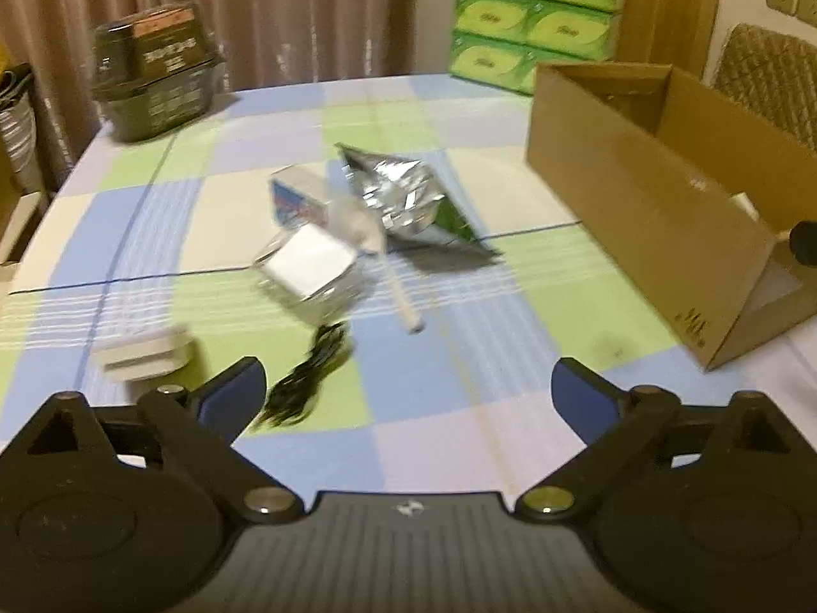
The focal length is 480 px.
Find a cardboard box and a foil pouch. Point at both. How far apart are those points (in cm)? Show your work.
Cardboard box: pixel (644, 150), depth ≈ 33.8 cm
Foil pouch: pixel (403, 190), depth ≈ 42.6 cm
Offset in the image plane ≈ 19.2 cm
Depth offset = 42.6 − 33.8 = 8.8 cm
Total distance = √(offset in the image plane² + depth offset²) = √(19.2² + 8.8²) = 21.1 cm
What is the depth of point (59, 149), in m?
1.309
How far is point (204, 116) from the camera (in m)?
0.649
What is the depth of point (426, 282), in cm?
39.1
